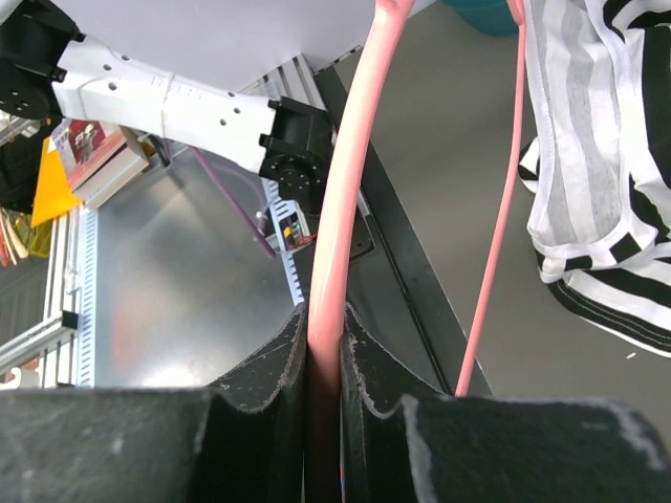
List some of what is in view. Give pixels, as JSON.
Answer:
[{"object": "hanger", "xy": [346, 189]}]

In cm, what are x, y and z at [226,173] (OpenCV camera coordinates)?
(-17.3, -13.0, 65.6)

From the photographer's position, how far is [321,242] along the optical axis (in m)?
0.111

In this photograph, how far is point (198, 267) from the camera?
0.601 meters

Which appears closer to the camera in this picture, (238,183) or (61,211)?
(238,183)

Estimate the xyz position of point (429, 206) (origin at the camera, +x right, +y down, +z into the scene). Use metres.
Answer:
(0.110, -0.056, 0.481)

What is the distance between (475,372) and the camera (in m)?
0.392

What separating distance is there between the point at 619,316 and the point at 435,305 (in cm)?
16.4

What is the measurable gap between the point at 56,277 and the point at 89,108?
0.492 m

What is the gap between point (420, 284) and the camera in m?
0.456

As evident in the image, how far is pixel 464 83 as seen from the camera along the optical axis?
0.527 m

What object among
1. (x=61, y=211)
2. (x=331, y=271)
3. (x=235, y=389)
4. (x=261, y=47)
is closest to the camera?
(x=235, y=389)

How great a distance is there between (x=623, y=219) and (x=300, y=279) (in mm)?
337

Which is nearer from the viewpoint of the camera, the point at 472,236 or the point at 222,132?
the point at 222,132

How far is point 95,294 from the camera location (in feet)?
2.231

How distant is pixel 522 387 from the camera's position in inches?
14.58

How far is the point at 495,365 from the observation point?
0.387m

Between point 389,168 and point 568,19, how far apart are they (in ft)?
0.812
